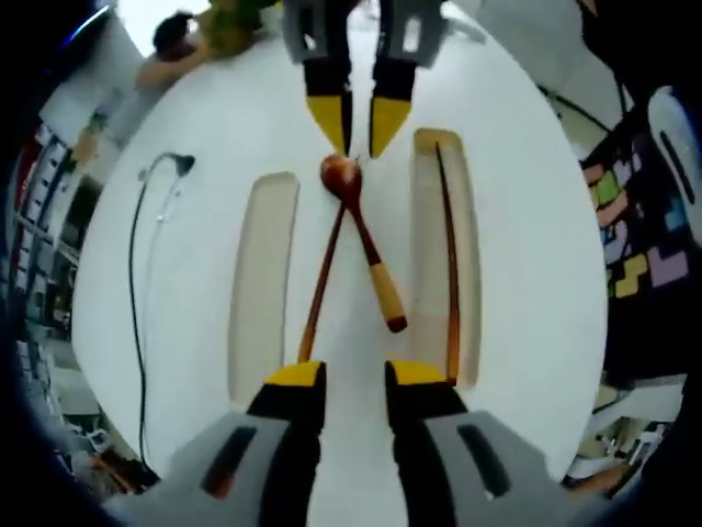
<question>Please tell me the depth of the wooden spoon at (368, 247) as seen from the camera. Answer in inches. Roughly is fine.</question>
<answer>7 in</answer>
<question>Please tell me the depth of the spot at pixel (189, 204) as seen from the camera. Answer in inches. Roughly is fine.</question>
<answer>9 in</answer>
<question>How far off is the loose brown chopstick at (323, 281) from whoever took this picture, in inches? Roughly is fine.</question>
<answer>7 in</answer>
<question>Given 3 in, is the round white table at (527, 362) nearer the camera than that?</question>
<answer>No</answer>
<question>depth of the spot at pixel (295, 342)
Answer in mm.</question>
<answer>178 mm</answer>
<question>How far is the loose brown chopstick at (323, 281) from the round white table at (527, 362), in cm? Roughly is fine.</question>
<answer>20 cm</answer>
